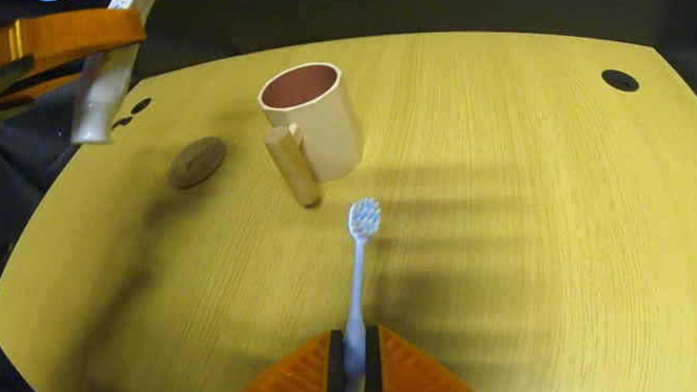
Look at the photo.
Q: How far is the spot at pixel (490, 234) from me, looking through this camera? Report lengths in cm. Leave out the unit.
A: 24.5
Q: Is the spot at pixel (110, 215) set back farther from the camera than the cup at (313, 126)? Write 1 for yes and 0 for no.
A: 1
Q: Let me know the depth of the round coaster at (196, 163). Report lengths in cm. Leave out the unit.
A: 39.5
Q: If you measured straight from the spot at pixel (83, 167) to the spot at pixel (490, 234) with a ruler, what would you get? Report lengths in cm. Leave out the unit.
A: 67.4
Q: Find out if the spot at pixel (285, 338) is farther than 53 centimeters from the camera
Write 1 for yes and 0 for no.
A: 0
